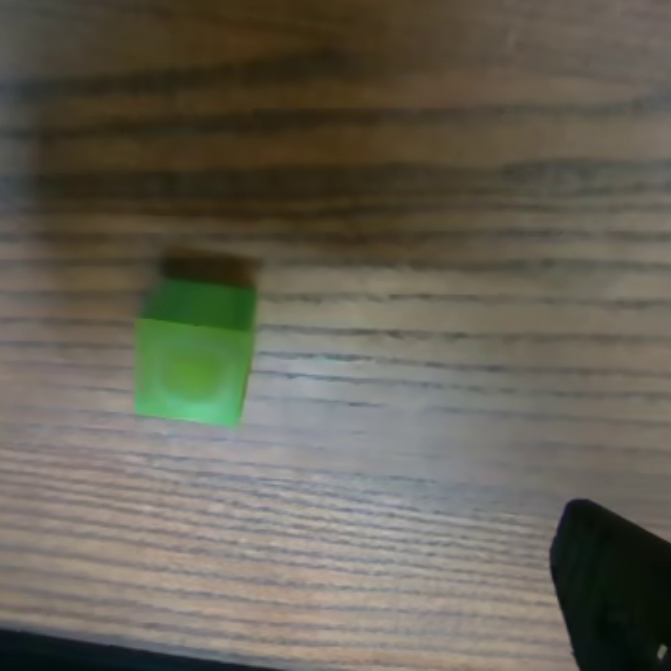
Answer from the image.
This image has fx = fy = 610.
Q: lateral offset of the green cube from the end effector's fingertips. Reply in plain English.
Maybe 1.4 cm to the left.

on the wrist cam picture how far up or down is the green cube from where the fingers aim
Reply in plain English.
Shift 1.4 cm up to line up.

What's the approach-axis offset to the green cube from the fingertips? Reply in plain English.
About 4.5 cm along the axis.

